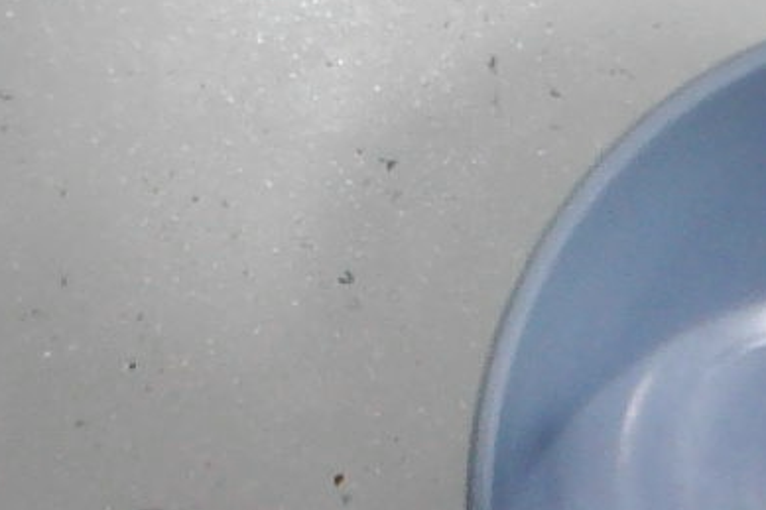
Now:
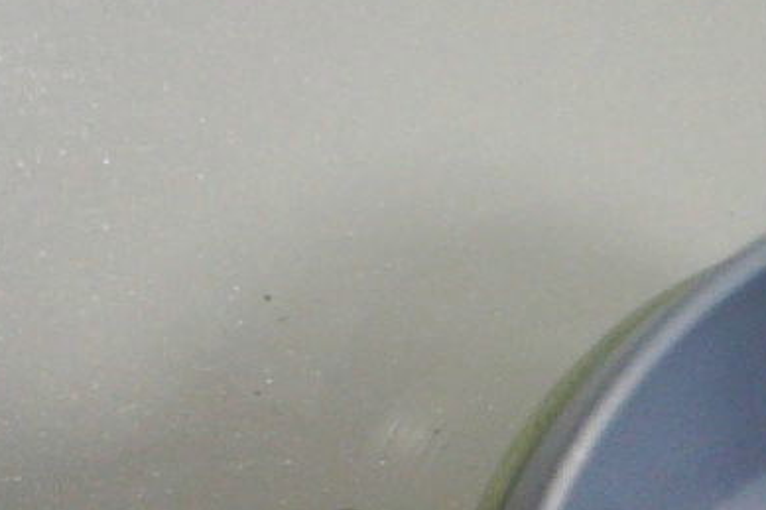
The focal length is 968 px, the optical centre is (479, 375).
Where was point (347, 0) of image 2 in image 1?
out of view
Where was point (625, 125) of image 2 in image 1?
out of view
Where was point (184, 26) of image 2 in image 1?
out of view
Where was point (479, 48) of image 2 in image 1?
out of view
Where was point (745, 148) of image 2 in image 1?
out of view
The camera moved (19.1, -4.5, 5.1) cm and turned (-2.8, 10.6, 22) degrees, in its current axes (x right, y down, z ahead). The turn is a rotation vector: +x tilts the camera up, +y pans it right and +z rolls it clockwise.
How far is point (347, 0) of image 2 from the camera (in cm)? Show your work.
Match in image 1: out of view, so can't triangulate
Depth ≈ 18.0 cm
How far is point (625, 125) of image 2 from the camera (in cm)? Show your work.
Match in image 1: out of view, so can't triangulate
Depth ≈ 19.1 cm
